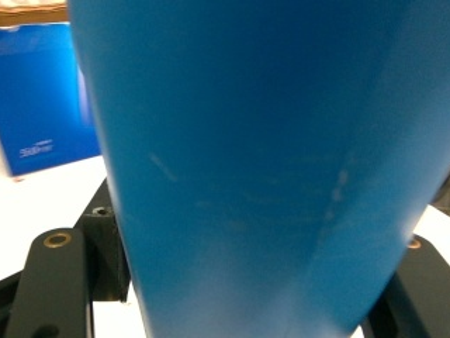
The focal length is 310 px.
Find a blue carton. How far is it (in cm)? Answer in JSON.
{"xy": [20, 55], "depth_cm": 29.2}
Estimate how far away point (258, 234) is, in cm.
5.0
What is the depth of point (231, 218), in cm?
4.8
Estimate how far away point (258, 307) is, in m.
0.06
